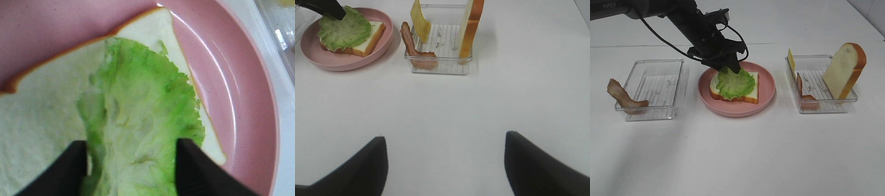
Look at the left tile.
For alignment with the white bread slice located at <28, 125>, what lateral step should the arm take, in m? A rough figure will do.
left 0.05 metres

What's the approach distance from the fingertips to the green lettuce leaf located at <137, 132>, in m? A rough figure will do.
0.04 metres

I'm aiming for the pink plate located at <59, 10>: left or right from here?
left

how far do I still have to push forward to be even with the pink plate located at <59, 10>
Answer in m. A rough figure will do.
0.07 metres

by how far is the pink plate located at <59, 10> above or below the gripper axis in the wrist cam image
Answer in m. A rough figure will do.
up 0.05 metres

